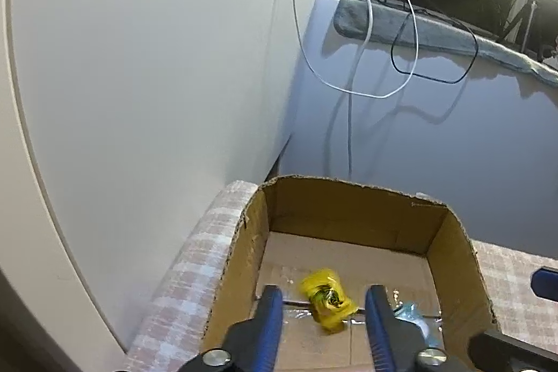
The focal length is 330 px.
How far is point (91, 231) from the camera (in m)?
0.150
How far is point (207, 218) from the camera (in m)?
0.318
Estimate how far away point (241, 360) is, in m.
0.077
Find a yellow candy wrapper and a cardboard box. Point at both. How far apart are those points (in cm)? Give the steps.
Yellow candy wrapper: pixel (323, 288), depth ≈ 24.0 cm
Cardboard box: pixel (400, 242), depth ≈ 30.6 cm
Gap across the image ≈ 7.8 cm
Depth gap = 30.6 − 24.0 = 6.6 cm
Distance = √(gap across the image² + depth gap²) = √(7.8² + 6.6²) = 10.2 cm
